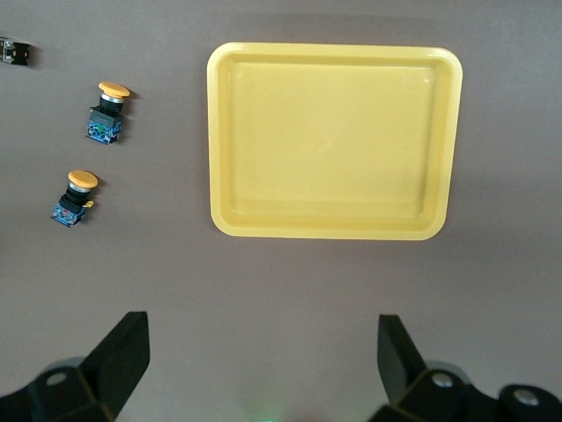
1. Need depth of the yellow tray from the camera.
Looking through the camera, the yellow tray is about 559 mm away.
2. Let's figure out how wide the yellow tray is.
Width-wise, the yellow tray comes in at 337 mm.
